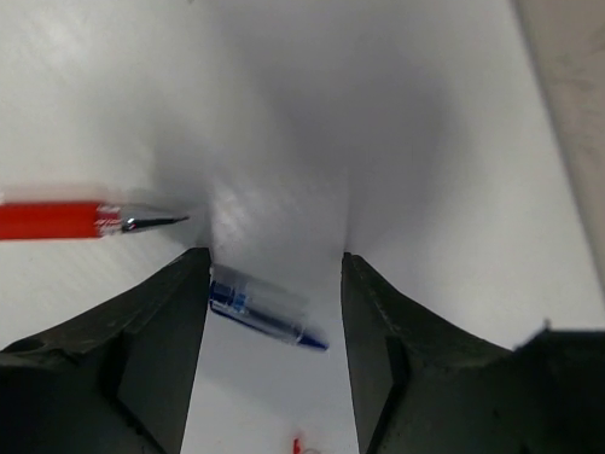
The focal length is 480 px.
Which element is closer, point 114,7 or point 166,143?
point 114,7

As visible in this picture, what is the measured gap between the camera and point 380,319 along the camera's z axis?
90mm

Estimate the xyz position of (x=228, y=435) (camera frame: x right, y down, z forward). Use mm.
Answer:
(-32, 91, 209)

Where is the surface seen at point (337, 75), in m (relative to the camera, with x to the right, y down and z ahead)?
(0.009, -0.039, 0.121)

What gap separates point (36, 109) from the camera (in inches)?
4.73

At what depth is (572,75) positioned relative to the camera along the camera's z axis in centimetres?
12.4

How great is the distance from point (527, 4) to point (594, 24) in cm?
1.9

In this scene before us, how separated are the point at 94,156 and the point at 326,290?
85 millimetres

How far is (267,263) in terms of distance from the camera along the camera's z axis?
0.15m

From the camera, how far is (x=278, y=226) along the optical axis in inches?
5.76

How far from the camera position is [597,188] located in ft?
0.48

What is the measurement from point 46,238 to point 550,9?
147 millimetres

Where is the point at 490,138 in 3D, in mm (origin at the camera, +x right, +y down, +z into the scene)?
(53, -25, 134)

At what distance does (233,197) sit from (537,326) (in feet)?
0.41

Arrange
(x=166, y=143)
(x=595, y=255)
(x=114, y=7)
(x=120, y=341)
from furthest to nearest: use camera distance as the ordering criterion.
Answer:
(x=595, y=255), (x=166, y=143), (x=114, y=7), (x=120, y=341)

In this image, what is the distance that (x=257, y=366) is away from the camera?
18.4cm

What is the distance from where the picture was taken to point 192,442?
0.21m

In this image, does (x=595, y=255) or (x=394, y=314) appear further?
(x=595, y=255)

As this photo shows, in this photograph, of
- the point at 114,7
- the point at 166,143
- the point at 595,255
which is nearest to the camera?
the point at 114,7

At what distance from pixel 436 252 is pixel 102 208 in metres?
0.10

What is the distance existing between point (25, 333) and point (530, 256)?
6.97 inches

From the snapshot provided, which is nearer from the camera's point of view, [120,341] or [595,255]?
[120,341]

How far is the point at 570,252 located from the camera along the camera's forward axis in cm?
16.1
